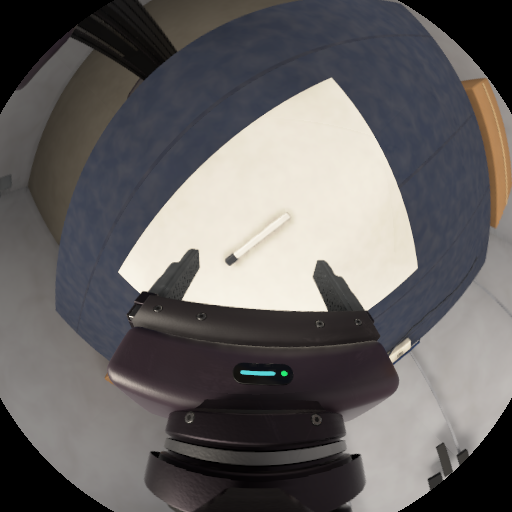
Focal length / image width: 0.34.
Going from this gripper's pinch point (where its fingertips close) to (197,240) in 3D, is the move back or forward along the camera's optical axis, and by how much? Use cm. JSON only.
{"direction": "forward", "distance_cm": 14.9}

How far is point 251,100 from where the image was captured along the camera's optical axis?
210 mm

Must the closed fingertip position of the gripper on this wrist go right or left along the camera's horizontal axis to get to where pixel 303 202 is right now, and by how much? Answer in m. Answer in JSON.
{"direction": "right", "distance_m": 0.080}

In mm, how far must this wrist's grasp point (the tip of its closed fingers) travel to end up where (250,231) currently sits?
153

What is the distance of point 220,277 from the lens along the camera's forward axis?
0.348 meters

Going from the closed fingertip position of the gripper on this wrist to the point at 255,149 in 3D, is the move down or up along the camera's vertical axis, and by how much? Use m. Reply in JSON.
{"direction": "up", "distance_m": 0.178}

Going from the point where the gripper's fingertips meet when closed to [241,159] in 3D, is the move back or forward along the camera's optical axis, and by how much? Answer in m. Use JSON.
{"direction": "forward", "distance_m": 0.090}

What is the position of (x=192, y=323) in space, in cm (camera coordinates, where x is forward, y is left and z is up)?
(6.4, 2.5, -2.7)

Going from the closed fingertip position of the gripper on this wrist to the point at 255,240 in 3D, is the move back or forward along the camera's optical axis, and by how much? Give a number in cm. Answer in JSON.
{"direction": "forward", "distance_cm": 14.1}

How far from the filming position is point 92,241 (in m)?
0.305

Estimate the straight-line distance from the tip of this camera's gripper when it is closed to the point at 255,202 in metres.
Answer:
0.156

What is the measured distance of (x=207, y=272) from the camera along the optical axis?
0.343m

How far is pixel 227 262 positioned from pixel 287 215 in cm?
13.6

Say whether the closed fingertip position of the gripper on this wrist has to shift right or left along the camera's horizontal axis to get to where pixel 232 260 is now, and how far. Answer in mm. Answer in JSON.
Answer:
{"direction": "left", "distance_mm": 45}

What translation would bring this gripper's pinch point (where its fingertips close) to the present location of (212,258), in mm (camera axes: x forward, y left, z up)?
(166, 85, 3)

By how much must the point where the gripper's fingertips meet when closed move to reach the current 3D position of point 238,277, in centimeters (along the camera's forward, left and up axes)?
(18.5, 3.7, -3.6)

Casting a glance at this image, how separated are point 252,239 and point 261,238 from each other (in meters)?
0.016

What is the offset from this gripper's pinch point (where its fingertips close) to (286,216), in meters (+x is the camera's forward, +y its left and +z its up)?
(0.124, -0.049, 0.074)

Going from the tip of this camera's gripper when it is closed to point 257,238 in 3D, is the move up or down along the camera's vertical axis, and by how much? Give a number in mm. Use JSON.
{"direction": "up", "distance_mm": 38}
